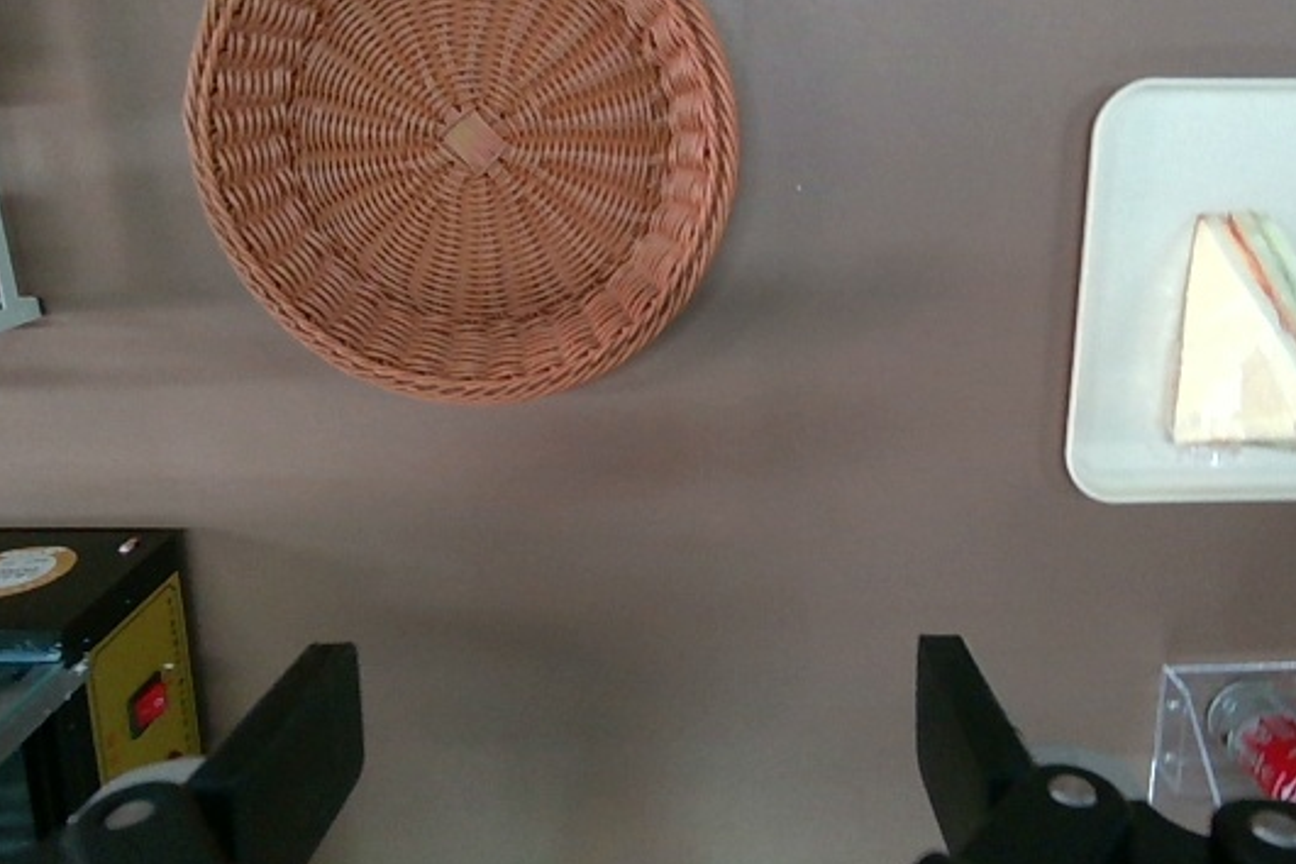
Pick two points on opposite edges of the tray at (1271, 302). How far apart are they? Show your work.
Real size ~ 26.7 cm
Edge pixels: (1271, 81), (1271, 499)
Apparent size = 499 - 81 = 418 px
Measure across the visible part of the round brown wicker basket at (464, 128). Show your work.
Real size ~ 29.1 cm
Edge pixels: (189, 126), (735, 126)
Apparent size = 735 - 189 = 546 px
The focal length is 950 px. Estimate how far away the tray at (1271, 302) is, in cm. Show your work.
Distance = focal length * real size / apparent size = 950 * 26.7 / 418 = 60.7 cm
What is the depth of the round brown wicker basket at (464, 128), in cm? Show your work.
Distance = focal length * real size / apparent size = 950 * 29.1 / 546 = 50.6 cm
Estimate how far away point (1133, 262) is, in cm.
57.7
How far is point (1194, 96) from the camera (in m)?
0.555
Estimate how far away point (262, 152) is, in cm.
53.6
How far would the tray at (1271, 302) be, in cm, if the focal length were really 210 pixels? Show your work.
Distance = focal length * real size / apparent size = 210 * 26.7 / 418 = 13.4 cm
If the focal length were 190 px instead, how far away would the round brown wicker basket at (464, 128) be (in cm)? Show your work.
Distance = focal length * real size / apparent size = 190 * 29.1 / 546 = 10.1 cm
